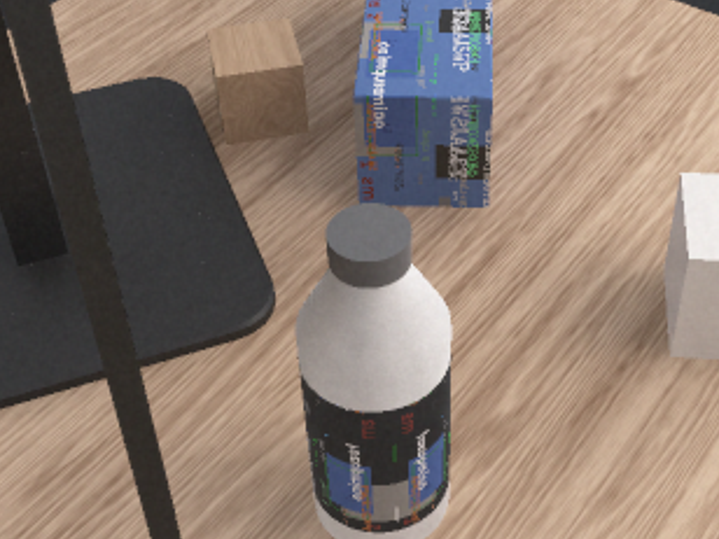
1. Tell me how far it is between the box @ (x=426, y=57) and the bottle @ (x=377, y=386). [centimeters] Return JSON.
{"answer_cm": 25.2}
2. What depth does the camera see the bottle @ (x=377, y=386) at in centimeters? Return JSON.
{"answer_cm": 44.4}
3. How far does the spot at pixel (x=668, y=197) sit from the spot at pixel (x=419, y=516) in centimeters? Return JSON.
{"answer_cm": 25.7}
